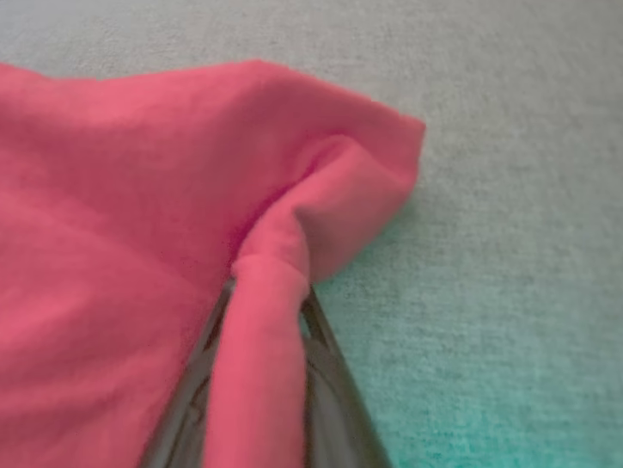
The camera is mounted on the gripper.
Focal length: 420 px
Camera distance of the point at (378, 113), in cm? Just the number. 10.6
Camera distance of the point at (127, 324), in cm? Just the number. 8.3
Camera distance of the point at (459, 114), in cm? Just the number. 14.0
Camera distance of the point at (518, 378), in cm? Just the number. 9.0
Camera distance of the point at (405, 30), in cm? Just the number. 17.6
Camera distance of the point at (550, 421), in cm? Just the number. 8.5
